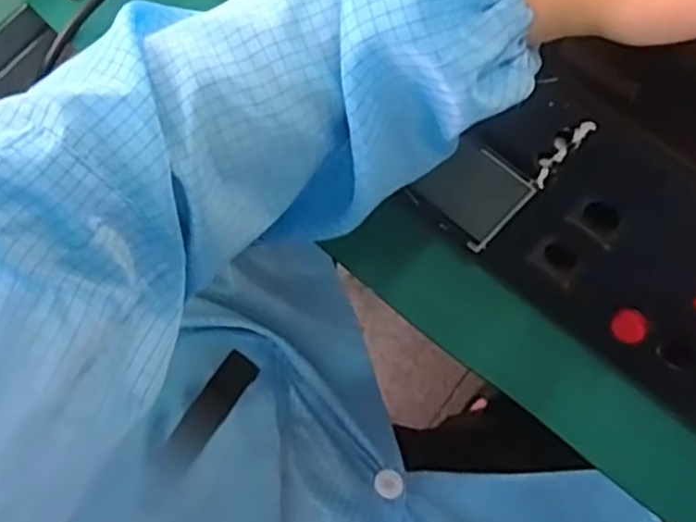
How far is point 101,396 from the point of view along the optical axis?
24.9cm

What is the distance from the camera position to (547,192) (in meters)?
0.336

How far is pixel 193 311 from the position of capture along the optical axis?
522 mm

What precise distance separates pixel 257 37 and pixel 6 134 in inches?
3.52

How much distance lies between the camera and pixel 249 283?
0.564 metres

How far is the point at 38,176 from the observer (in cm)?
22.1

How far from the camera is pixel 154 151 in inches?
9.16

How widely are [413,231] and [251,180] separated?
129 millimetres

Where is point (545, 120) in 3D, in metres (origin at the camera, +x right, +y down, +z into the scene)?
(0.086, -0.065, 0.320)

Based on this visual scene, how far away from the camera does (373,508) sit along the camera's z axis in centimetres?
51.8

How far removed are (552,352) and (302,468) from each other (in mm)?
221

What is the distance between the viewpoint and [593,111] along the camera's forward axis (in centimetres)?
31.1

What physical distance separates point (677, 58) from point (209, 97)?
8.16 inches

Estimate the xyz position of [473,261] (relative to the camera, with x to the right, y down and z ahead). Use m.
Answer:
(0.061, -0.003, 0.373)

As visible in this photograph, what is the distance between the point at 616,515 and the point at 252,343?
0.294 m

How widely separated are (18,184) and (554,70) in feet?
0.728

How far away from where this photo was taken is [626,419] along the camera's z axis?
1.198 ft

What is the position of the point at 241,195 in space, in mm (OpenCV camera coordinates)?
(-40, -26, 264)
